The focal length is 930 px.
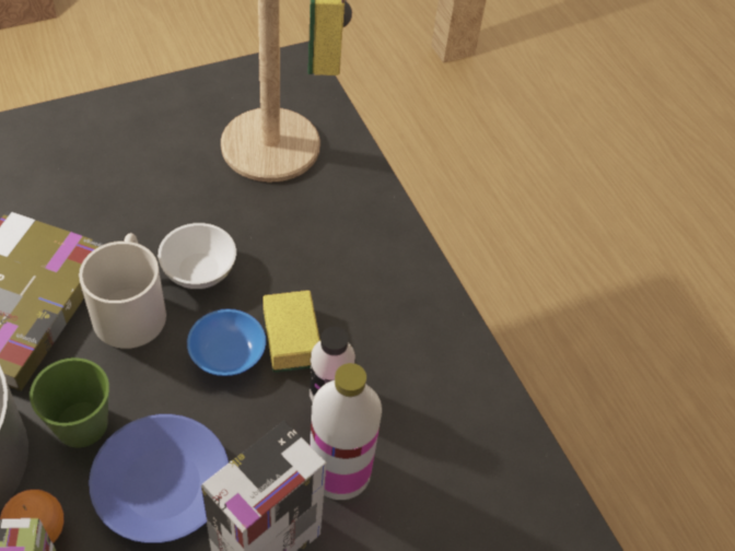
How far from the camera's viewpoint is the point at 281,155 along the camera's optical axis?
131.7 centimetres

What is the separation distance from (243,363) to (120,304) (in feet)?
0.536

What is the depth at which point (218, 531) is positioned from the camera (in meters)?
0.892

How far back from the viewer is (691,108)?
243.7cm

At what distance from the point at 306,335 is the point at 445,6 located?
1.491 m

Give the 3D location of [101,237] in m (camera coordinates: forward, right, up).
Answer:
(1.223, -0.352, 0.050)

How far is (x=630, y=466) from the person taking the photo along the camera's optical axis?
1.804 meters

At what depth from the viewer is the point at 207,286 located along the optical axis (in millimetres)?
1161

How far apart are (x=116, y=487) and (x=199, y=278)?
297 millimetres

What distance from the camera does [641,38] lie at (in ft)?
8.524

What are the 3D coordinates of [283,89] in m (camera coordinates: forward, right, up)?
(1.422, -0.128, 0.285)

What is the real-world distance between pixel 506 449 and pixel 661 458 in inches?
33.72

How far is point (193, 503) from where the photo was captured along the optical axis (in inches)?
39.62

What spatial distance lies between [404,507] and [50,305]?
1.589 ft

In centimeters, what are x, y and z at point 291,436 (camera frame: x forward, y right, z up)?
(87.5, -7.2, -15.2)

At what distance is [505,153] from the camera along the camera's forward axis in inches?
90.22

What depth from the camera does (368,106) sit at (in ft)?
7.740
